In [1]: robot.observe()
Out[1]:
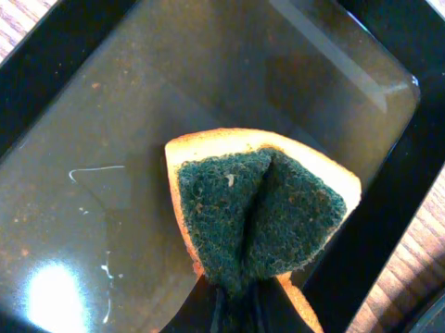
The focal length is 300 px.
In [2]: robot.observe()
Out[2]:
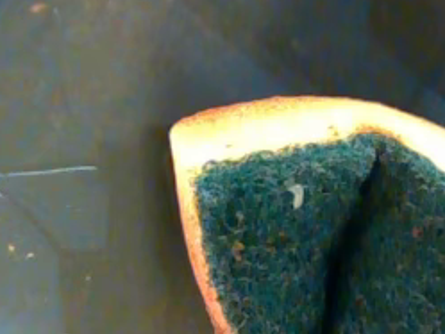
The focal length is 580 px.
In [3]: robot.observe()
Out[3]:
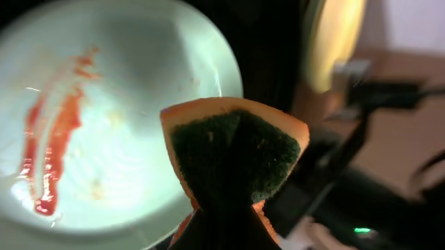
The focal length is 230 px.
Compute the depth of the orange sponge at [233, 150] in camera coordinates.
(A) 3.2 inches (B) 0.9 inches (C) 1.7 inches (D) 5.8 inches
(A)
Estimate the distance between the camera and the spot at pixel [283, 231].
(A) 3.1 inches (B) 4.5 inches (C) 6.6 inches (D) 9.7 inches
(C)
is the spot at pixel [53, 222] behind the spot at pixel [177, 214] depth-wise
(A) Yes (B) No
(B)
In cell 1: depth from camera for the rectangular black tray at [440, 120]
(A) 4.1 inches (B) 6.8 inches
(B)
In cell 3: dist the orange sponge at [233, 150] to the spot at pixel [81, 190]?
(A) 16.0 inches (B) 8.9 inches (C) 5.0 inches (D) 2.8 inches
(C)
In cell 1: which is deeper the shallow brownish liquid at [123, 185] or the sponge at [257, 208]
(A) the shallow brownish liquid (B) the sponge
(A)
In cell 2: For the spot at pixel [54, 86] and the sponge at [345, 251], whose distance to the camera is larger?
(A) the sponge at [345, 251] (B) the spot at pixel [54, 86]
(B)
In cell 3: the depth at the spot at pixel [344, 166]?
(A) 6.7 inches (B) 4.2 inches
(A)
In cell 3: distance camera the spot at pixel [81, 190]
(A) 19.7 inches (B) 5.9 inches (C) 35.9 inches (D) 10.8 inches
(B)
